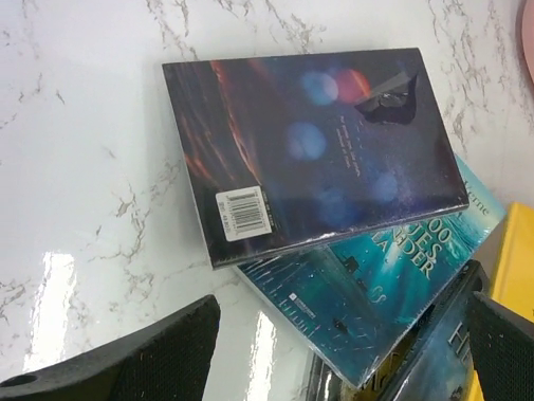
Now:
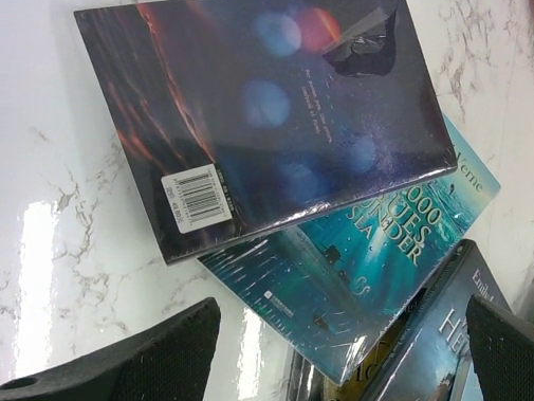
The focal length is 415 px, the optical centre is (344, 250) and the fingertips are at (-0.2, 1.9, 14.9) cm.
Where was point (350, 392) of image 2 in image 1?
[365, 400]
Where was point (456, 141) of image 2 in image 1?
[466, 177]
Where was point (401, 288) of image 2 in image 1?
[415, 299]
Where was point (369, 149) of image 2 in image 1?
[391, 184]
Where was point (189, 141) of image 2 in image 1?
[241, 166]
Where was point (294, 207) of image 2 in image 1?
[325, 228]
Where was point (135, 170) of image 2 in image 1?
[196, 187]
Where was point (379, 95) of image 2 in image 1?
[401, 140]
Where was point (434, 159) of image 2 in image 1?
[448, 196]
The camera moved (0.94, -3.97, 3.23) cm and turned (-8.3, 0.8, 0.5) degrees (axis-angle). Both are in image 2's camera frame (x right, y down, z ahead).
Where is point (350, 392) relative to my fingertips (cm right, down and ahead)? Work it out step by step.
In image 1: (365, 400)
Lens distortion: small
Corrected for the turn = (365, 400) rotated by (8.3, -0.8, -0.5) degrees = (359, 335)
Disparity in y = 335 - 392 = -57 px
Pixels from centre = 335 - 250 = 85 px
Depth = (focal length × move down - pixels from centre × move ahead) / disparity = (415 × (-3.97) - 85 × 3.23) / (-57) = (-1647.55 - 274.55) / (-57) = -1922.1 / (-57) = 33.7 cm
Right of the camera = (x - centre x) × depth / focal length = (350 - 344) × 33.7 / 415 = 0.5 cm
Down from the camera = (y - centre y) × depth / focal length = (392 - 250) × 33.7 / 415 = 11.5 cm
Offset = (right, down, depth) - fingertips = (0.5, 11.5, 33.7) - (-0.2, 1.9, 14.9) = (0.7, 9.6, 18.8) cm
Would closing now pinch that exact spot? no
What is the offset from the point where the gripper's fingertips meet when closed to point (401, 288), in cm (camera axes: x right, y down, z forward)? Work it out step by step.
In image 1: (415, 299)
Lens distortion: small
Corrected for the turn = (415, 299) rotated by (8.3, -0.8, -0.5) degrees = (409, 238)
Disparity in y = 238 - 288 = -50 px
Pixels from centre = 238 - 250 = -12 px
Depth = (focal length × move down - pixels from centre × move ahead) / disparity = (415 × (-3.97) - (-12) × 3.23) / (-50) = (-1647.55 - (-38.76)) / (-50) = -1608.79 / (-50) = 32.2 cm
Right of the camera = (x - centre x) × depth / focal length = (401 - 344) × 32.2 / 415 = 4.4 cm
Down from the camera = (y - centre y) × depth / focal length = (288 - 250) × 32.2 / 415 = 2.9 cm
Offset = (right, down, depth) - fingertips = (4.4, 2.9, 32.2) - (-0.2, 1.9, 14.9) = (4.6, 1.0, 17.3) cm
Would closing now pinch that exact spot? no
